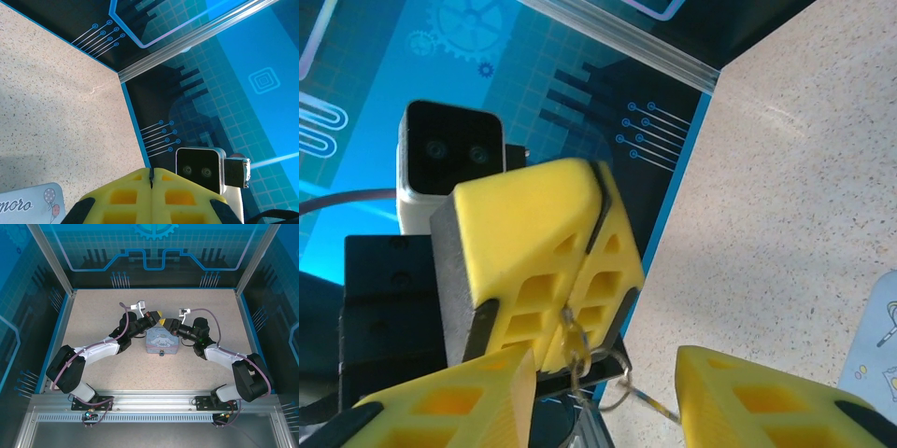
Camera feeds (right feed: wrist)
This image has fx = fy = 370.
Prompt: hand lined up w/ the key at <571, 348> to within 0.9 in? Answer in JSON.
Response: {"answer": true}

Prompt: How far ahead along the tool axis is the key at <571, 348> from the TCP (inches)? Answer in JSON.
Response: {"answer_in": 0.4}

